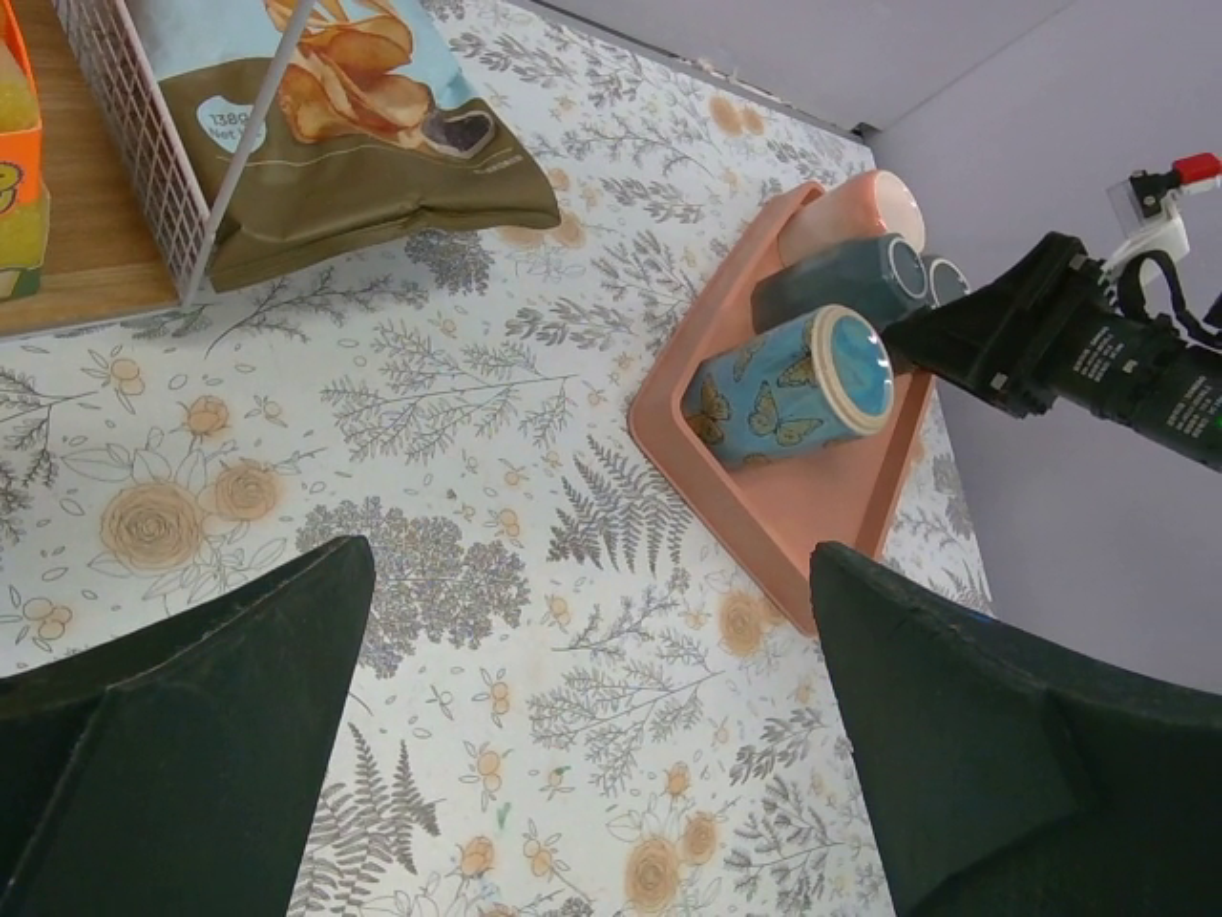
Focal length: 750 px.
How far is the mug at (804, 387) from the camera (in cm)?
47.2
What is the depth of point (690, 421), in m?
0.510
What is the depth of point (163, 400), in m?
0.338
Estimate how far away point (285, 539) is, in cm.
35.5
